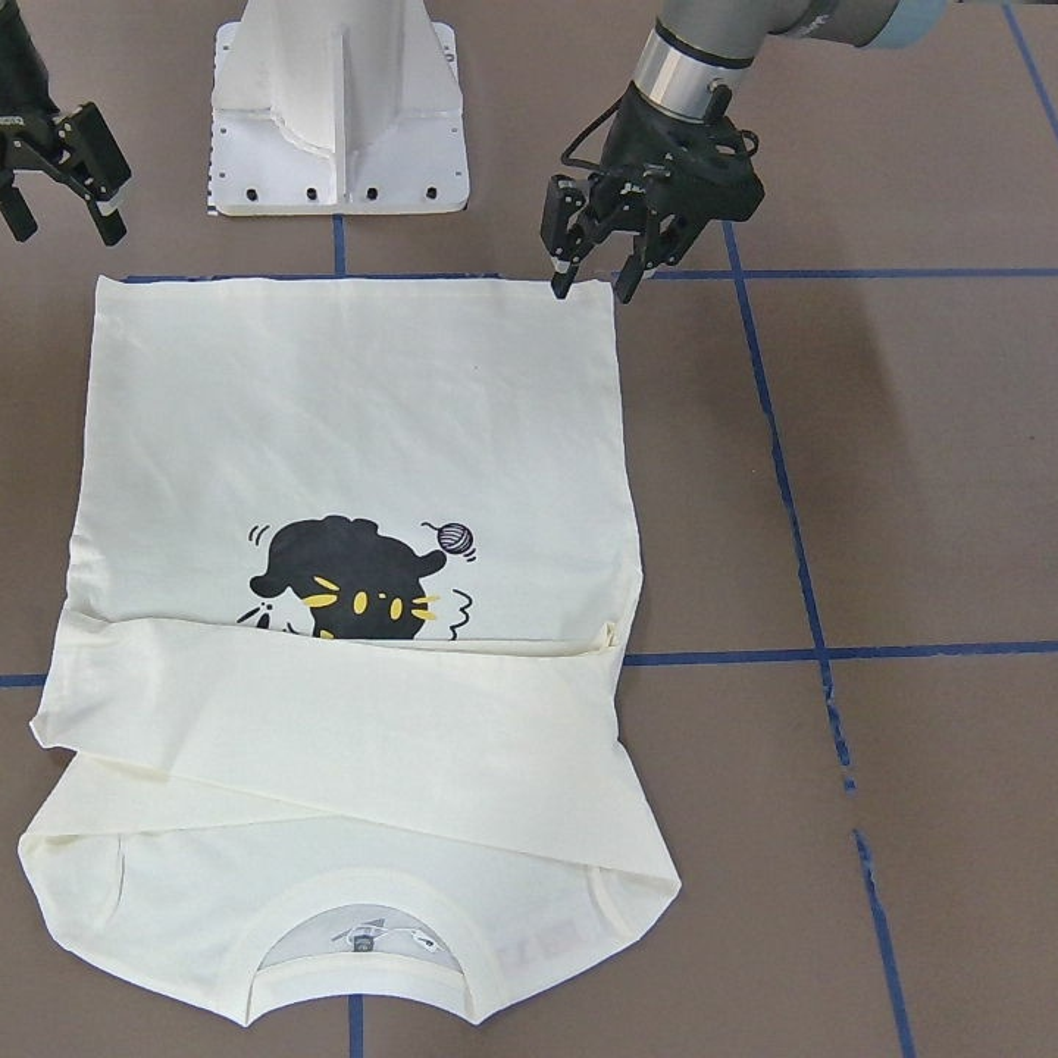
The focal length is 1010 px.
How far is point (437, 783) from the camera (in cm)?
79.1
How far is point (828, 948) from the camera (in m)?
0.754
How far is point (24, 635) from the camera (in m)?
0.839
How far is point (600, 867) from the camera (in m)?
0.767
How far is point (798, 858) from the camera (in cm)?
78.6
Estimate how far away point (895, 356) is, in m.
0.989
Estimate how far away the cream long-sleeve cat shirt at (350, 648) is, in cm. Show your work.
Edges: (350, 276), (350, 1020)
Physical size ~ 65.6 cm
Size in pixels = 1020 - 276 = 744 px
Distance from the camera = focal length * physical size / size in pixels = 1010 * 65.6 / 744 = 89.1 cm
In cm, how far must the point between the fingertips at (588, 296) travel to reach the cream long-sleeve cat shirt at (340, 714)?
41.4
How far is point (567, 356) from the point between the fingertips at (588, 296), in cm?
9.9
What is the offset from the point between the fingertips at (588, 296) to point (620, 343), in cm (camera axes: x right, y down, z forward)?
4.8, 2.2, 9.9
